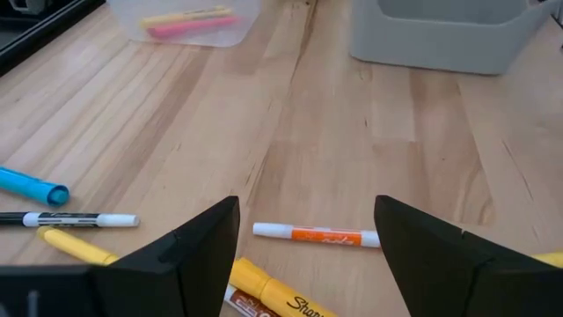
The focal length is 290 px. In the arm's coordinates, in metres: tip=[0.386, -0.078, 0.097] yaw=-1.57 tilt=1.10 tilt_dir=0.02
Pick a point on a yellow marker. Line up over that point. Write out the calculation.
Yellow marker: pixel (263, 291)
Spot straight below the gripper: (304, 297)
Error right in the picture: about -0.026 m
Error up in the picture: about -0.001 m
Picture right, in the arm's axes = (cos(yaw), sin(yaw)) = (cos(-1.57), sin(-1.57)) = (0.001, -1.000)
Picture up, in the arm's axes = (-sin(yaw), cos(yaw)) = (1.000, 0.001)
Move = error right * picture right + error up * picture up = -0.026 * (0.001, -1.000) + (-0.001) * (1.000, 0.001) = (-0.001, 0.026) m
New position = tip + move = (0.386, -0.078) + (-0.001, 0.026) = (0.385, -0.052) m
Distance to move = sqrt((-0.001)^2 + 0.026^2) = 0.026 m
Lined up before the move (within 0.02 m)? 0.026 >= 0.02, so no
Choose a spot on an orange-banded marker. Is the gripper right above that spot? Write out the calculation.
Orange-banded marker: pixel (318, 235)
Spot straight below the gripper: (304, 297)
Error right in the picture: about 0.011 m
Error up in the picture: about 0.038 m
Picture right, in the arm's axes = (cos(yaw), sin(yaw)) = (cos(-1.57), sin(-1.57)) = (0.001, -1.000)
Picture up, in the arm's axes = (-sin(yaw), cos(yaw)) = (1.000, 0.001)
Move = error right * picture right + error up * picture up = 0.011 * (0.001, -1.000) + 0.038 * (1.000, 0.001) = (0.038, -0.011) m
New position = tip + move = (0.386, -0.078) + (0.038, -0.011) = (0.424, -0.089) m
Distance to move = sqrt(0.038^2 + (-0.011)^2) = 0.040 m
Lined up (within 0.02 m)? 0.040 >= 0.02, so no
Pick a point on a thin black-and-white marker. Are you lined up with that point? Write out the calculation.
Thin black-and-white marker: pixel (71, 219)
Spot straight below the gripper: (304, 297)
Error right in the picture: about -0.178 m
Error up in the picture: about 0.054 m
Picture right, in the arm's axes = (cos(yaw), sin(yaw)) = (cos(-1.57), sin(-1.57)) = (0.001, -1.000)
Picture up, in the arm's axes = (-sin(yaw), cos(yaw)) = (1.000, 0.001)
Move = error right * picture right + error up * picture up = -0.178 * (0.001, -1.000) + 0.054 * (1.000, 0.001) = (0.054, 0.178) m
New position = tip + move = (0.386, -0.078) + (0.054, 0.178) = (0.440, 0.100) m
Distance to move = sqrt(0.054^2 + 0.178^2) = 0.186 m
Lined up (within 0.02 m)? 0.186 >= 0.02, so no
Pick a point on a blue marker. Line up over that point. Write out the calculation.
Blue marker: pixel (32, 186)
Spot straight below the gripper: (304, 297)
Error right in the picture: about -0.221 m
Error up in the picture: about 0.081 m
Picture right, in the arm's axes = (cos(yaw), sin(yaw)) = (cos(-1.57), sin(-1.57)) = (0.001, -1.000)
Picture up, in the arm's axes = (-sin(yaw), cos(yaw)) = (1.000, 0.001)
Move = error right * picture right + error up * picture up = -0.221 * (0.001, -1.000) + 0.081 * (1.000, 0.001) = (0.081, 0.221) m
New position = tip + move = (0.386, -0.078) + (0.081, 0.221) = (0.467, 0.143) m
Distance to move = sqrt(0.081^2 + 0.221^2) = 0.235 m
Lined up before the move (within 0.02 m)? 0.235 >= 0.02, so no
